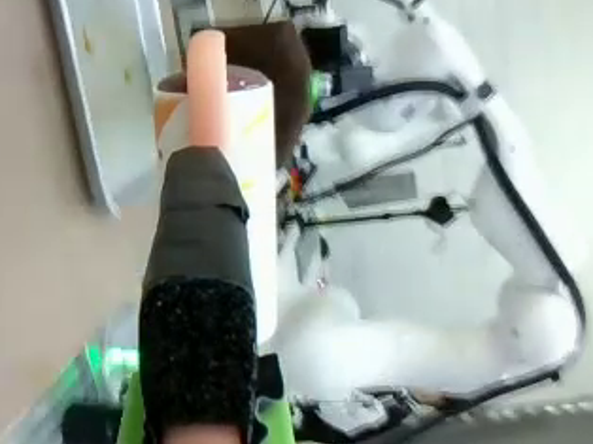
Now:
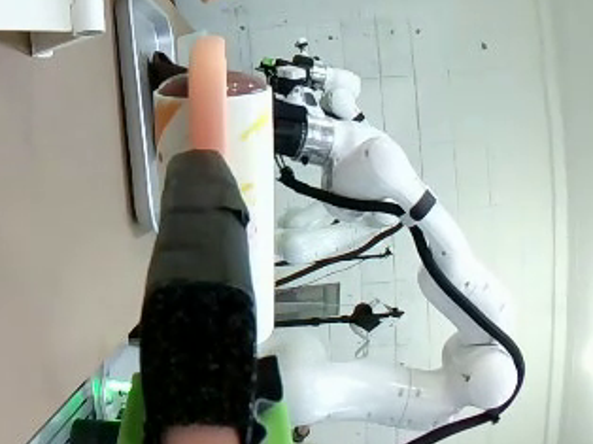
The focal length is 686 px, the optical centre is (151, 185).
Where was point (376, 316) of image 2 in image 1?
[453, 210]
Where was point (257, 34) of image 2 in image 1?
out of view
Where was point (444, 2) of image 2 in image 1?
out of view
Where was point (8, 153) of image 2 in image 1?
out of view
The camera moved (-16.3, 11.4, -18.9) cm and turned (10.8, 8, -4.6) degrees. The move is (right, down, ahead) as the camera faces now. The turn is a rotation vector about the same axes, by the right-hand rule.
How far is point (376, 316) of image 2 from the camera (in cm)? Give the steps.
In image 1: (453, 210)
Lens distortion: too large to triangulate
Depth ≈ 269.4 cm
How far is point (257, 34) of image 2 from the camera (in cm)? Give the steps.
In image 1: out of view, so can't triangulate
Depth ≈ 418.6 cm
